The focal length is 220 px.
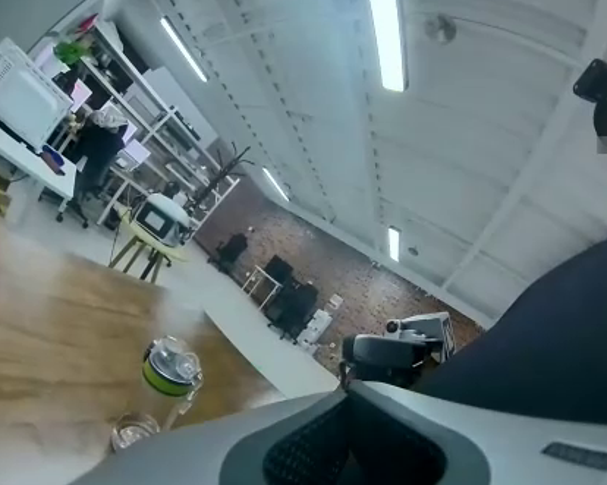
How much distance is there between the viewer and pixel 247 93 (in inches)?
140.08

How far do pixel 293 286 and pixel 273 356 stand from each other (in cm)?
211.2

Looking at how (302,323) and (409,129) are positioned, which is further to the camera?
(302,323)

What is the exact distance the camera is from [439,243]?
3285 millimetres

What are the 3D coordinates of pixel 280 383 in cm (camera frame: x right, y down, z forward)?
(-33.0, 167.8, 236.7)

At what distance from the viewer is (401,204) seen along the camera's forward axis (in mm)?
3256

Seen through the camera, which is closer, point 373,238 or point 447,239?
point 447,239

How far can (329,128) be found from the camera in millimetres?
3028

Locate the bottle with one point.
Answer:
(170, 371)

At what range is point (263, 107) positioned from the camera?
3645mm

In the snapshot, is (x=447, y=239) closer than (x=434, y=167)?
No

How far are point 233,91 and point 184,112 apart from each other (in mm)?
1413

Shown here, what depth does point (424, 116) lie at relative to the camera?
1836 millimetres

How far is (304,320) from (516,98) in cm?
465.2

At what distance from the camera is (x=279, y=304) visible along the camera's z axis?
4.817m

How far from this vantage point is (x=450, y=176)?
2138 millimetres

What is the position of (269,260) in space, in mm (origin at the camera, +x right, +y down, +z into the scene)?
(-856, 425, 5525)

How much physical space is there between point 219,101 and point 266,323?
4.610 meters
